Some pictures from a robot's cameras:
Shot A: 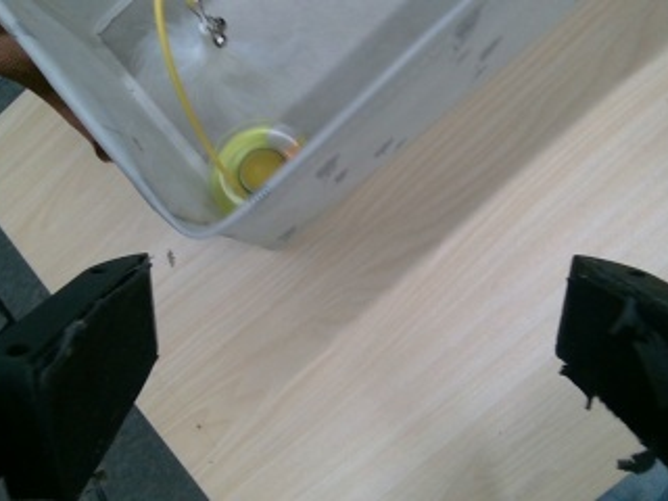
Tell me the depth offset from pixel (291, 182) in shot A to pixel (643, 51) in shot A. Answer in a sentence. Relative to pixel (291, 182) in shot A, pixel (643, 51) in shot A is further back by 6.3 inches.
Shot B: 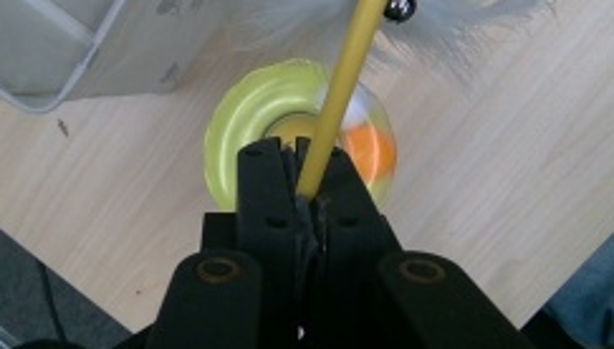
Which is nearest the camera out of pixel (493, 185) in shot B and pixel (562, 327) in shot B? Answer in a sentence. From the camera's viewpoint, the closer of pixel (493, 185) in shot B and pixel (562, 327) in shot B is pixel (493, 185) in shot B.
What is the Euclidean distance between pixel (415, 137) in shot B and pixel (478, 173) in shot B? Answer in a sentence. Pixel (415, 137) in shot B and pixel (478, 173) in shot B sit about 2.1 inches from each other.
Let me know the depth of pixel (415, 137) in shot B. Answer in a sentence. Along the camera's viewing axis, pixel (415, 137) in shot B is 16.5 inches out.
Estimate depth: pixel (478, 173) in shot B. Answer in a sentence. From the lens, pixel (478, 173) in shot B is about 16.6 inches away.
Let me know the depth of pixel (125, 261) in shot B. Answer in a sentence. The distance from the camera to pixel (125, 261) in shot B is 17.8 inches.
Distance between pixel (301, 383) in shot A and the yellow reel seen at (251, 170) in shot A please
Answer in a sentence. Pixel (301, 383) in shot A and the yellow reel seen at (251, 170) in shot A are 7.3 inches apart.
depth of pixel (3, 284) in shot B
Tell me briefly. The depth of pixel (3, 284) in shot B is 45.3 inches.
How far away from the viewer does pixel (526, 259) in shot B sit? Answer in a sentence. The camera's distance to pixel (526, 259) in shot B comes out to 17.0 inches.
